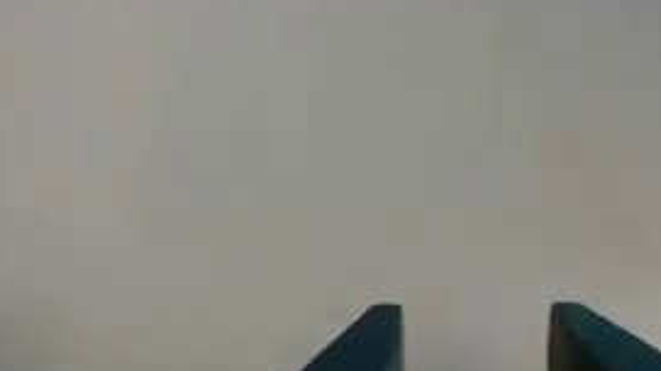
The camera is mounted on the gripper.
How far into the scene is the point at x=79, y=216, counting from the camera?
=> Looks like 0.361 m.
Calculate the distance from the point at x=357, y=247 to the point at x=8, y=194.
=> Best guess: 0.154 m.
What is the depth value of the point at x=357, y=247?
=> Depth: 0.366 m.
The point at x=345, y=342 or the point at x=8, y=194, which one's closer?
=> Looks like the point at x=345, y=342.
